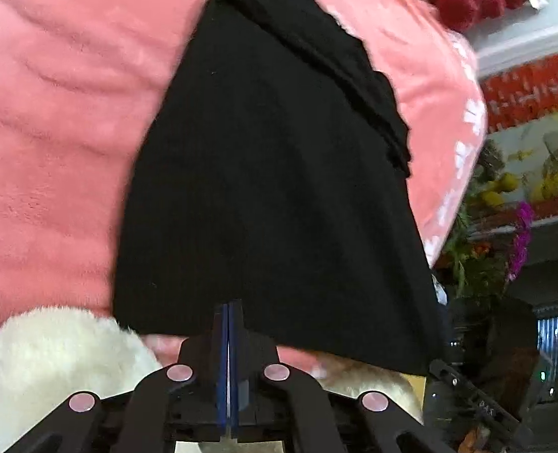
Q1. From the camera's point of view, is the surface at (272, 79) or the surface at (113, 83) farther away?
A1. The surface at (272, 79).

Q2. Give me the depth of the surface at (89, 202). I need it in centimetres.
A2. 16.8 cm.

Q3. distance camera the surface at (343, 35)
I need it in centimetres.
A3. 43.5 cm.

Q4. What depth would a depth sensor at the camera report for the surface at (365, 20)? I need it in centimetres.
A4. 74.3 cm.

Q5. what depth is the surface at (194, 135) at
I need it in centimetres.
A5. 21.6 cm.

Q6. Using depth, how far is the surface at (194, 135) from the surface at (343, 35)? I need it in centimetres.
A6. 37.1 cm.

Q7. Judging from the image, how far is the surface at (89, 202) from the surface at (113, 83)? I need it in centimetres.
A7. 8.9 cm.

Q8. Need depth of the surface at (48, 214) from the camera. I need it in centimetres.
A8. 14.9 cm.

